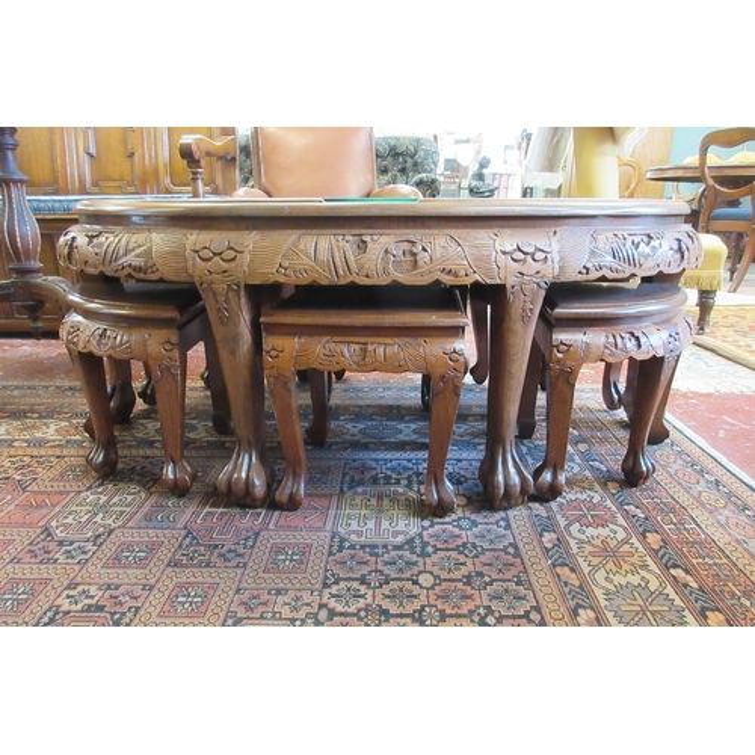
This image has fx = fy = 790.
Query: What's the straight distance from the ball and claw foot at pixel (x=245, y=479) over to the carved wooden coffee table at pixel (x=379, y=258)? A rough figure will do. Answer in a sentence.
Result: I get 0.5 metres.
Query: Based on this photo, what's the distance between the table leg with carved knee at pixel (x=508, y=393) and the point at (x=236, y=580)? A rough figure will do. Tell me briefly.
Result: 0.6 metres or so.
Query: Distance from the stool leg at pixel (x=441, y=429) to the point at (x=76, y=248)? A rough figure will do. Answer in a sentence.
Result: The distance is about 0.7 metres.
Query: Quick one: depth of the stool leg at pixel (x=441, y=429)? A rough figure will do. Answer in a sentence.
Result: It's 1.4 metres away.
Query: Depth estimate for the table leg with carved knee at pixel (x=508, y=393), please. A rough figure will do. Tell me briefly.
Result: Looks like 1.4 metres.
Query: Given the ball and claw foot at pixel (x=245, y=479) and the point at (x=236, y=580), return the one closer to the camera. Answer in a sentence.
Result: That would be the point at (x=236, y=580).
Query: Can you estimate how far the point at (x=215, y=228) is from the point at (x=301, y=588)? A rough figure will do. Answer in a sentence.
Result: I'd say 0.6 metres.
